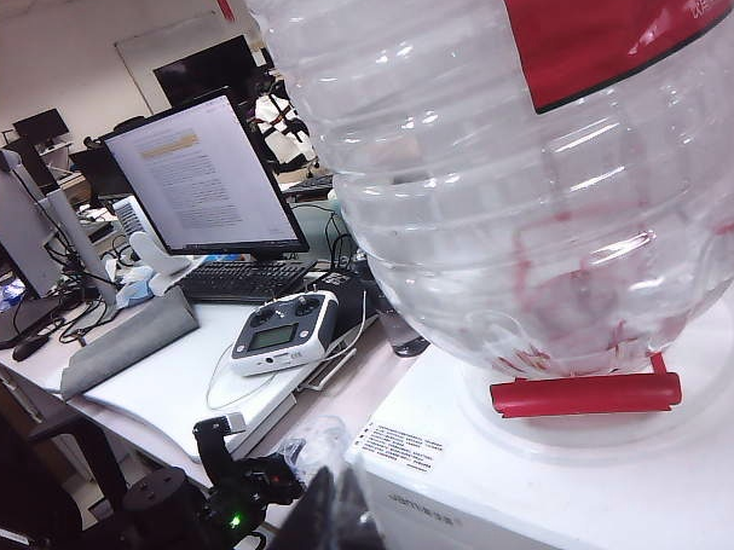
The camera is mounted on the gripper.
L/R offset from the gripper to the big bottle at column 509, row 175 (inches; count left as positive):
-2.5
forward gap from the gripper tips along the gripper's axis to the big bottle at column 509, row 175 (inches):
6.7
